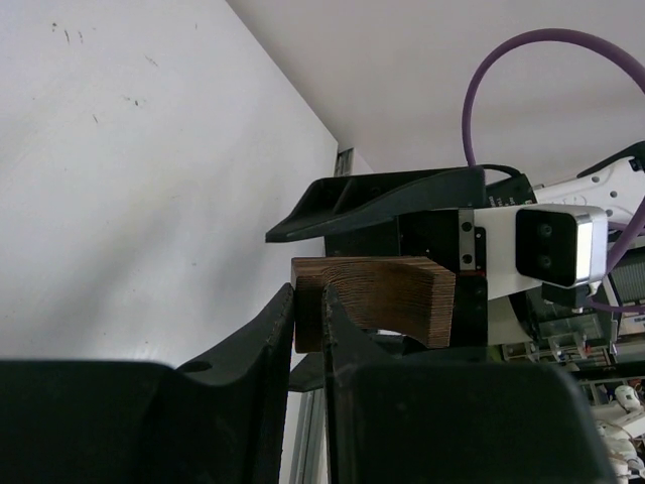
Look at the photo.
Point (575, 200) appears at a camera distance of 15 inches.
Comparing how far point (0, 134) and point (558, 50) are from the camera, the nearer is point (0, 134).
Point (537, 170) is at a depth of 31 inches.
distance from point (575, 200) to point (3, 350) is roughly 19 inches
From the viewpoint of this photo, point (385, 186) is 9 inches away.
